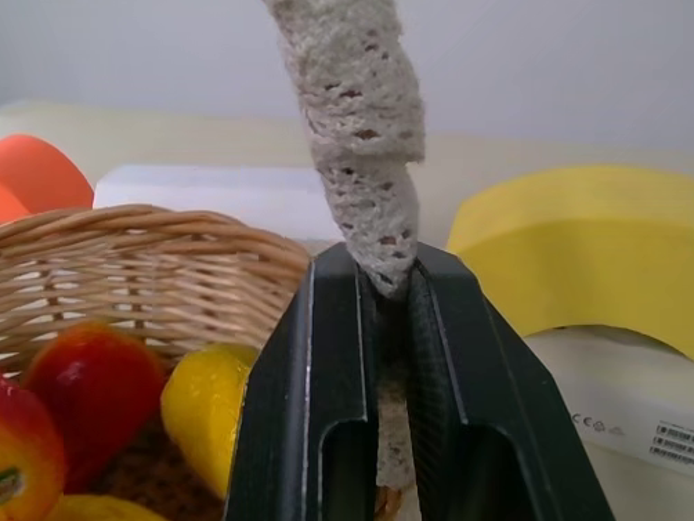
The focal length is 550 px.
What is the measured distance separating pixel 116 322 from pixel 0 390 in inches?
3.10

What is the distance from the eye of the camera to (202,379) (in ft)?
0.65

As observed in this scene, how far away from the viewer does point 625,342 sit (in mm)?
232

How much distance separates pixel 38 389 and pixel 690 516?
0.792 feet

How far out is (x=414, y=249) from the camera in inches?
3.06

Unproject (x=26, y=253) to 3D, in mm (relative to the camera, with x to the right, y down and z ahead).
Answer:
(-128, -3, 211)

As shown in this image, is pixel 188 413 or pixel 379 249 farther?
pixel 188 413

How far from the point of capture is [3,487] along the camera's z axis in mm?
146

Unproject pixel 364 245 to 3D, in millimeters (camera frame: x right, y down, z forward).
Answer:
(2, -2, 76)

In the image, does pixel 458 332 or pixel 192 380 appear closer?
pixel 458 332

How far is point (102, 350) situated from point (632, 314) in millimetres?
208

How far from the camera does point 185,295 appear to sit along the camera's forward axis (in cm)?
22.7

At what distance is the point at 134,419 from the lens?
20.9 centimetres

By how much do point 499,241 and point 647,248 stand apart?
2.14 inches

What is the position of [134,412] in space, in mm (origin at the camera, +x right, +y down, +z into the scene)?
(-82, 59, 209)

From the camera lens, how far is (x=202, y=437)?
7.48 inches

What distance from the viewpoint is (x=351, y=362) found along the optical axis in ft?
0.21

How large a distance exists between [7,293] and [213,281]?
0.279 feet

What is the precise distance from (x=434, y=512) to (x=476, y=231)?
7.34 inches

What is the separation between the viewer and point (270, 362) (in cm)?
6.6
